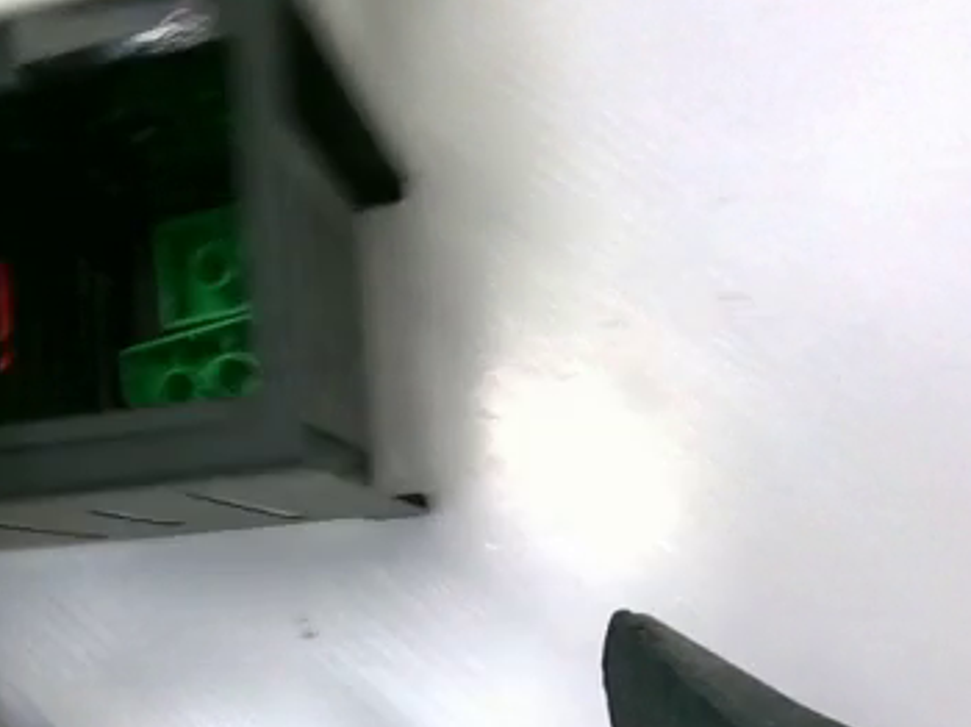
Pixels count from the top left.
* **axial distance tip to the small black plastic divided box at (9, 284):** 13.2 centimetres
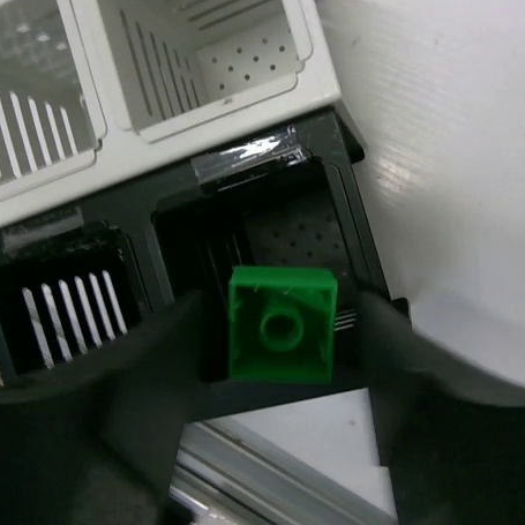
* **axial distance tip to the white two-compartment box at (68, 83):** 17.9 centimetres
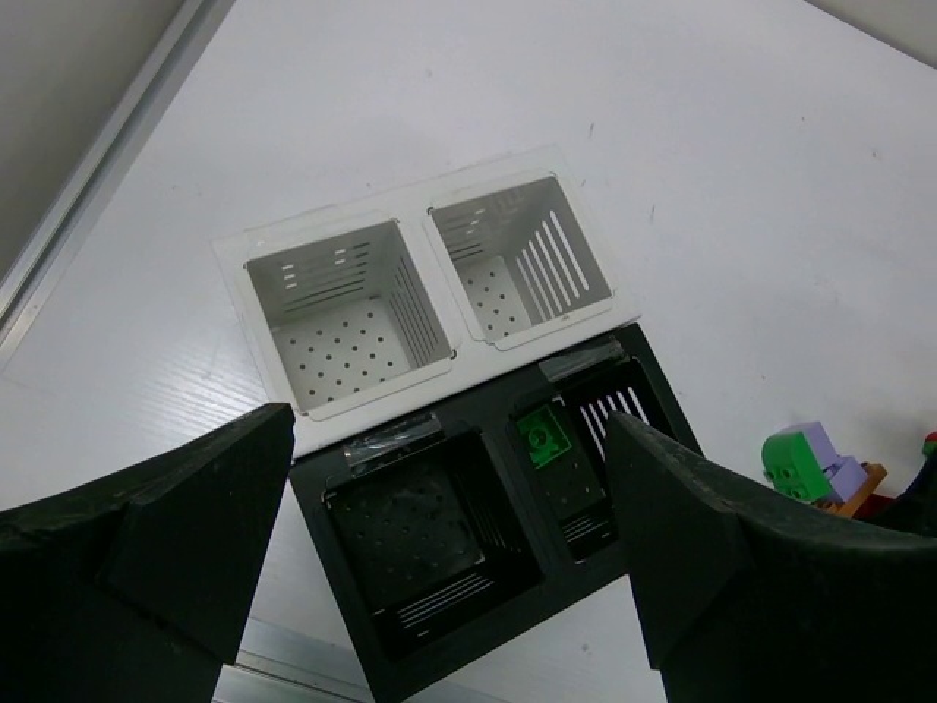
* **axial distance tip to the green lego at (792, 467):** 12.2 centimetres
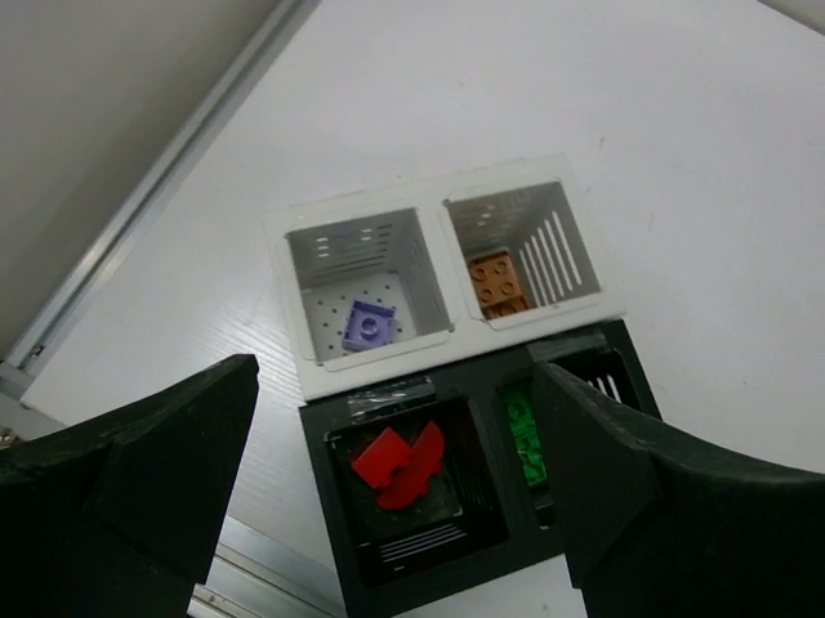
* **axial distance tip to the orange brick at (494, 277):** 17.2 centimetres
